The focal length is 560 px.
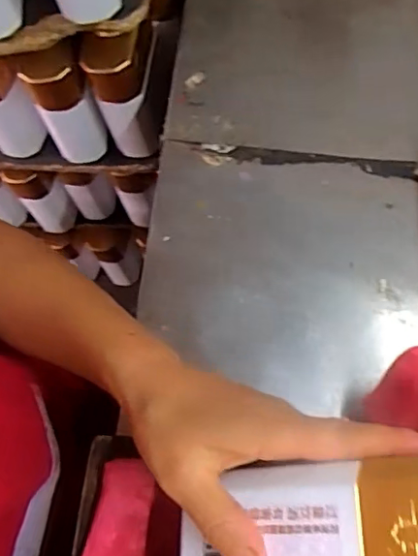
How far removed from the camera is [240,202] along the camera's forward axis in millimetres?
453

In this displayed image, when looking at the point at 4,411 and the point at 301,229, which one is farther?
the point at 301,229

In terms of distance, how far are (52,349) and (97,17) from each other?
13.53 inches

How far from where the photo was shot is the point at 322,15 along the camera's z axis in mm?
543

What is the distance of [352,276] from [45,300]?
0.219 meters

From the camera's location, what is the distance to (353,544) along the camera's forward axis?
226 mm

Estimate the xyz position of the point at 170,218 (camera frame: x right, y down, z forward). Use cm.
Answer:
(-3.0, -4.7, 44.7)

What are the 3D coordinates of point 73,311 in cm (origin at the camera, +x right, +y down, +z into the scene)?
(-8.1, 2.0, 34.2)

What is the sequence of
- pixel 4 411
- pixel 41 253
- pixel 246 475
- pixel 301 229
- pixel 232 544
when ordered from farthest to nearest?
pixel 301 229 > pixel 41 253 > pixel 4 411 > pixel 246 475 > pixel 232 544

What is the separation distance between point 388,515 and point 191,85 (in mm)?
405

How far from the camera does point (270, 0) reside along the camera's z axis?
22.30 inches

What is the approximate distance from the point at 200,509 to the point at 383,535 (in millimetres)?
80

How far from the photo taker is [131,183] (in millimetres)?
770

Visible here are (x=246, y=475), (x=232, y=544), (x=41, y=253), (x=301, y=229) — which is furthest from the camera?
(x=301, y=229)

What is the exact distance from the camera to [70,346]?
13.26 inches

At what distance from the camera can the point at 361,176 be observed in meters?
0.463

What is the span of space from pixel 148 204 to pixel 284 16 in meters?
0.326

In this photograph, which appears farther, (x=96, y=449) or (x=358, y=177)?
(x=358, y=177)

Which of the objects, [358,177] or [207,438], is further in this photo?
[358,177]

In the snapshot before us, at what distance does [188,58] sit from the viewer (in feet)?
1.733

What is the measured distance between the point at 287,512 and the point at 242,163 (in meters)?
0.306

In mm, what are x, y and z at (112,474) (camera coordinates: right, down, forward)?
(-55, 111, 320)

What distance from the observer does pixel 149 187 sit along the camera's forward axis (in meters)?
0.773
